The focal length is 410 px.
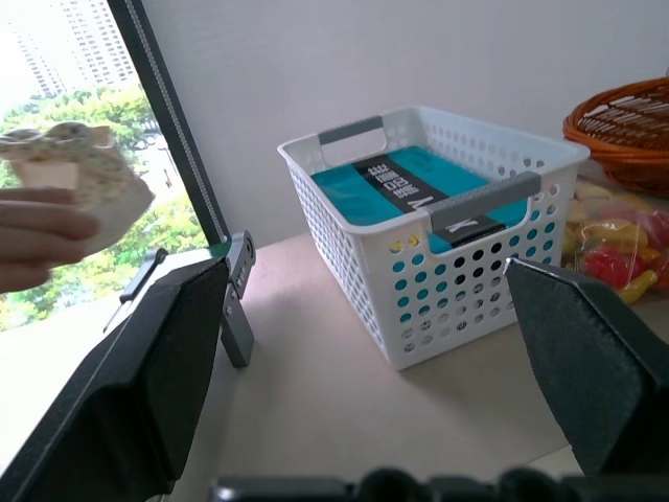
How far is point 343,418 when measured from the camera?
29.3 centimetres

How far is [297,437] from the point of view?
11.31 inches

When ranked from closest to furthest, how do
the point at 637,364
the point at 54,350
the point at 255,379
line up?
the point at 637,364 → the point at 255,379 → the point at 54,350

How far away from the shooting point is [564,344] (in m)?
0.078

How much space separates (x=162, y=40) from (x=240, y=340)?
19.75 inches

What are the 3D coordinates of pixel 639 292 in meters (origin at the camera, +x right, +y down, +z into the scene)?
(0.229, 0.030, 0.303)

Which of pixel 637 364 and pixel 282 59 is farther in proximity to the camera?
pixel 282 59

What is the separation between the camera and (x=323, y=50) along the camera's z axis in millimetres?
641

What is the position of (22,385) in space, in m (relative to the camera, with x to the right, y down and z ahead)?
(-0.321, 0.138, 0.420)

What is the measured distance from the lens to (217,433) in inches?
11.99

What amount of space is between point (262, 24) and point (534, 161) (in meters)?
0.476

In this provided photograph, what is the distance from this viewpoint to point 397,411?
288 mm

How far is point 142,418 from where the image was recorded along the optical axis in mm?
62

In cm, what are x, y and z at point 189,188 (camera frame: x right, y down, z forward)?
(-23.9, -10.5, 68.4)

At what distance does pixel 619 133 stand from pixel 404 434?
19.84 inches

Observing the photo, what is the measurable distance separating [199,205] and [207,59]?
23.2 cm

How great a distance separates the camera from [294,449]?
280mm

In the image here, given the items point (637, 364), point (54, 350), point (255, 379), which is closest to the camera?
point (637, 364)

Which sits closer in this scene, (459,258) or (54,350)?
(459,258)

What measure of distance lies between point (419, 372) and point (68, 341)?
408 millimetres

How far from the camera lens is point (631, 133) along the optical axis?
0.530m

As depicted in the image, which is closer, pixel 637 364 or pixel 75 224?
pixel 637 364

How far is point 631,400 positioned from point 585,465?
0.018m
